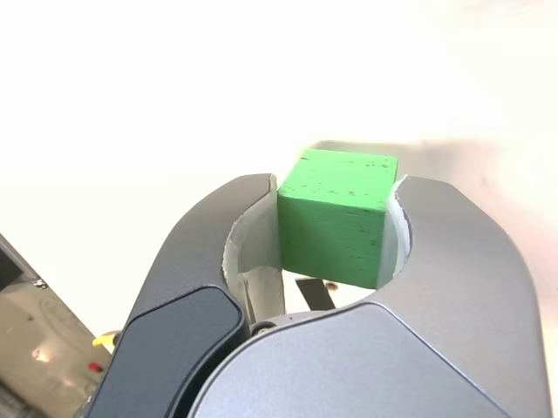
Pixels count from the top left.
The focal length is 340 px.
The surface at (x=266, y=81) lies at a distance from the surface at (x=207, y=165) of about 2.5 in.
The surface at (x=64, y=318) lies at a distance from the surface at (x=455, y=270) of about 104.8 in.
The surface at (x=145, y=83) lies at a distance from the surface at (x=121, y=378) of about 6.6 in.
